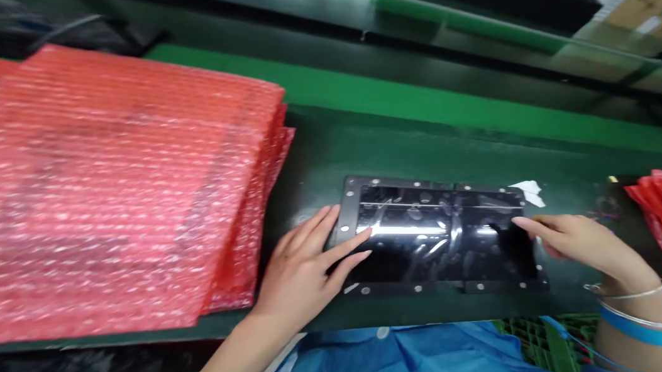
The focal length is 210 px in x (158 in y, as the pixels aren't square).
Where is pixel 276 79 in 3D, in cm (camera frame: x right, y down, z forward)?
(-9.0, -25.1, 42.9)

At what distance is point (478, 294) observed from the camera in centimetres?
21.4

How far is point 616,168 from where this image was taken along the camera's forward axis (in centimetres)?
26.7

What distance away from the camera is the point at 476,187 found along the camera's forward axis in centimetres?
27.8

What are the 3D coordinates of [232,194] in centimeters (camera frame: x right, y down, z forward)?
(-7.5, 0.9, 20.5)

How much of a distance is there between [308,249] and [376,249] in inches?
2.99

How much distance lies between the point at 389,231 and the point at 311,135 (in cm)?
23.1

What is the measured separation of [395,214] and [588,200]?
0.379 meters

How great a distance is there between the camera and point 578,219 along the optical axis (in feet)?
0.532

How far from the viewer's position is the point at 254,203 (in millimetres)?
236

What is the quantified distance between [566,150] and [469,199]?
291 millimetres

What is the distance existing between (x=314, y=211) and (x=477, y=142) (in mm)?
309

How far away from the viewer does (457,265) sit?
8.69 inches

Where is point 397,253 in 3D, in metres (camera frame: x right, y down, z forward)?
(0.078, 0.109, 0.240)

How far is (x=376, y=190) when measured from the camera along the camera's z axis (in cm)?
28.2

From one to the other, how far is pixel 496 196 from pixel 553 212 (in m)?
0.134

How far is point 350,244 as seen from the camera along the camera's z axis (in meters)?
0.240

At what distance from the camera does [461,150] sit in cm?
30.5
